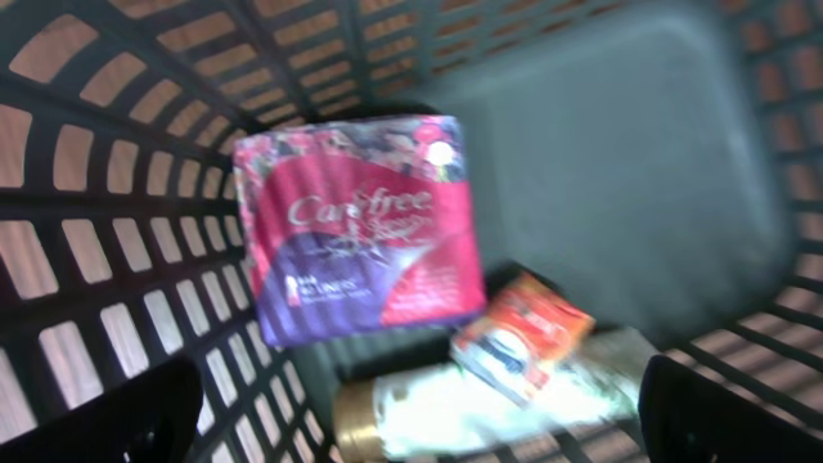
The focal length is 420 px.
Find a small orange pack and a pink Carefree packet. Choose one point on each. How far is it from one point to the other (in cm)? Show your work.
Small orange pack: at (522, 337), depth ≈ 25.1 cm
Pink Carefree packet: at (367, 220), depth ≈ 22.8 cm
Offset across the image ≈ 11.4 cm
Depth offset = 25.1 - 22.8 = 2.3 cm
Straight-line distance = sqrt(offset across the image^2 + depth offset^2) = sqrt(11.4^2 + 2.3^2) = 11.6 cm
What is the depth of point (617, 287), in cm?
30.3
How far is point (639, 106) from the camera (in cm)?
30.1
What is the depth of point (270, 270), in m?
0.228
